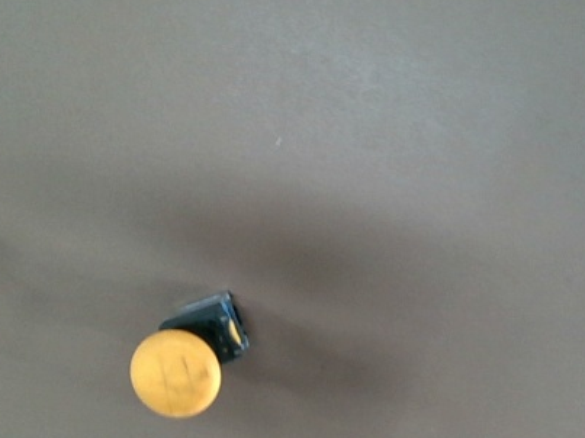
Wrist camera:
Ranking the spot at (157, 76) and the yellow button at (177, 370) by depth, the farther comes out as the spot at (157, 76).
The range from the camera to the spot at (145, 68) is 296 millimeters.
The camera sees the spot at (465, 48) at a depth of 285 millimeters.
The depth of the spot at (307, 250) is 302 millimeters.
